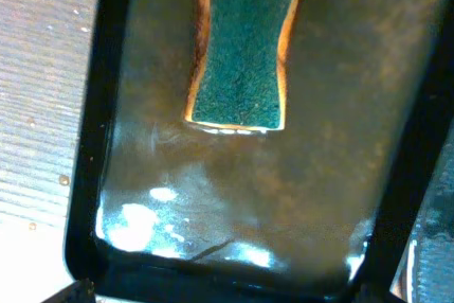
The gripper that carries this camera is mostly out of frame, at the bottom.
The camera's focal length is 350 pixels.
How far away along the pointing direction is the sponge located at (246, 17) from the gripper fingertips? About 4.4 inches.
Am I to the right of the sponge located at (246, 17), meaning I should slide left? No.
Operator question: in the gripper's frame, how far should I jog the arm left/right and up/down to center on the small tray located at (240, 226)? Move 0.4 inches right and 2.2 inches down.
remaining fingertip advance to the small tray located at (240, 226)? Approx. 4.6 inches.
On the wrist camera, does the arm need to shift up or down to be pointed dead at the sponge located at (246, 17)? Up, in the camera frame.
